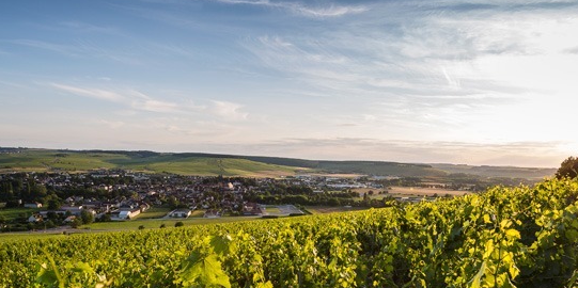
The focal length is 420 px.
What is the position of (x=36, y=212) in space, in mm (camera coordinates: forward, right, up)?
(70552, -37690, -10376)

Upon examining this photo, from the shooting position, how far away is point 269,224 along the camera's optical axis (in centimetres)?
2689

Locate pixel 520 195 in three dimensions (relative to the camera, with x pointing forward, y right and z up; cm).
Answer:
(1067, 631, -142)

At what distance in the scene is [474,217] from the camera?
263 inches

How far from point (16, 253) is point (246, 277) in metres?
22.9

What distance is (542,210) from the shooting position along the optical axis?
365 inches

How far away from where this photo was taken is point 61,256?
24.1 metres

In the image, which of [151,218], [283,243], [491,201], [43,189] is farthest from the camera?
[43,189]

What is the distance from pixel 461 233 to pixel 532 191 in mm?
5873

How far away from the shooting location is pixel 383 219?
16.0 metres

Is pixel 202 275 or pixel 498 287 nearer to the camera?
pixel 498 287

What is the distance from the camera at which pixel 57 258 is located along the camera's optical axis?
21.8 m

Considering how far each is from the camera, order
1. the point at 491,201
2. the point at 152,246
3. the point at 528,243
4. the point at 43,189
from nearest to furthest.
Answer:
the point at 528,243 → the point at 491,201 → the point at 152,246 → the point at 43,189

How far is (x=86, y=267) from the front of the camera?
15.6 feet

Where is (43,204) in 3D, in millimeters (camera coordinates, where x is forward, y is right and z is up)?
(79470, -41479, -10250)

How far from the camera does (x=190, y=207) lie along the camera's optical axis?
257 feet

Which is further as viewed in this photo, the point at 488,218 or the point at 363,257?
the point at 363,257

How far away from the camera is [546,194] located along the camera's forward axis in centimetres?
999

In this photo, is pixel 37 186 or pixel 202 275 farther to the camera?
pixel 37 186

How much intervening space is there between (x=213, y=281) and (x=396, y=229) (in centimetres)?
969

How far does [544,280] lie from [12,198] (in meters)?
91.1

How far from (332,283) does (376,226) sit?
938 cm

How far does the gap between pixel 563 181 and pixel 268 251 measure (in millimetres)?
8618
